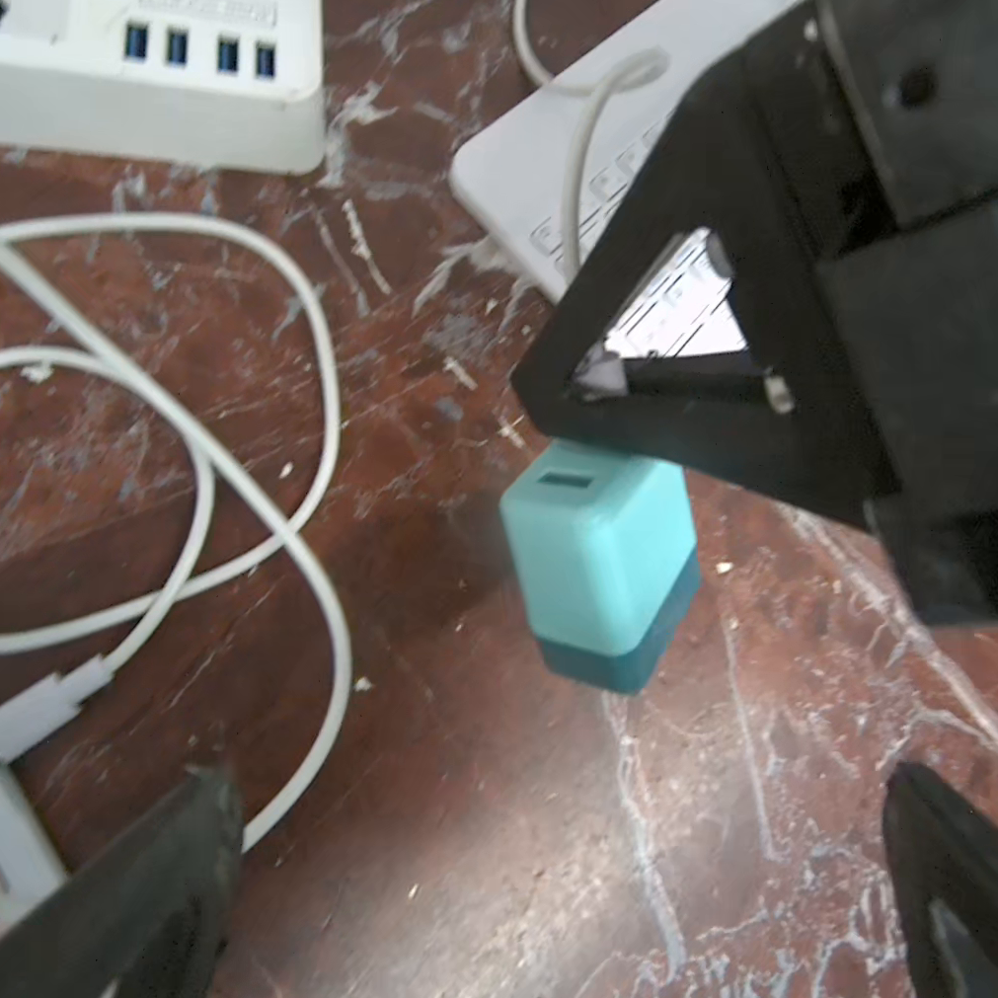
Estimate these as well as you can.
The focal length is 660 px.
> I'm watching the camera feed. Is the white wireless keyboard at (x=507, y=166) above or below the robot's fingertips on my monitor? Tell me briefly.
In the photo, the white wireless keyboard at (x=507, y=166) is above the robot's fingertips.
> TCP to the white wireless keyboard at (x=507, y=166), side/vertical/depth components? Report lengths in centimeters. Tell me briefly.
Roughly 1.8 cm to the left, 5.8 cm up and 18.5 cm forward.
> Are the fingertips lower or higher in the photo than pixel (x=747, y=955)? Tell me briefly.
The fingertips are higher in the photo.
